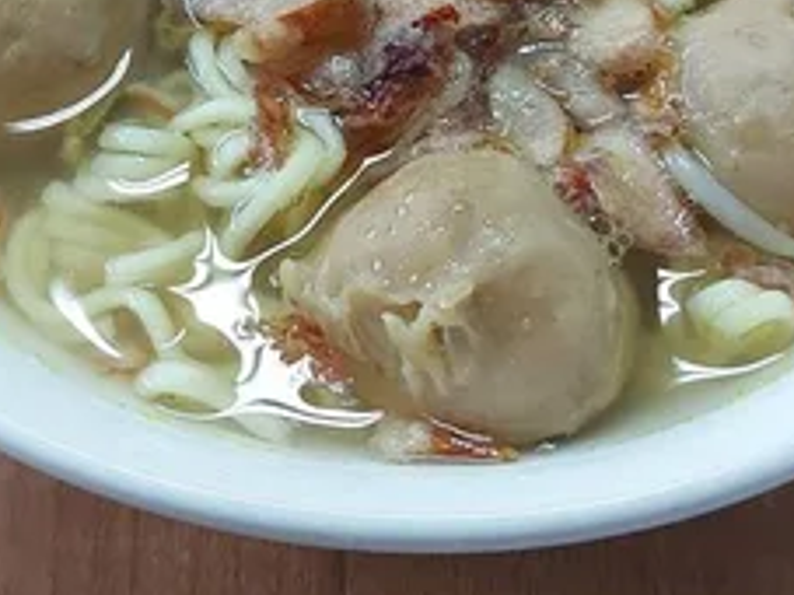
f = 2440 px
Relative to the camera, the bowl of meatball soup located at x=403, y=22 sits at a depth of 0.310 m.
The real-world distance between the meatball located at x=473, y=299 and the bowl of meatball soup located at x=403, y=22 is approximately 0.053 m.
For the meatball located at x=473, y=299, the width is 0.036 m.
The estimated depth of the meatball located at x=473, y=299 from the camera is 0.266 m.
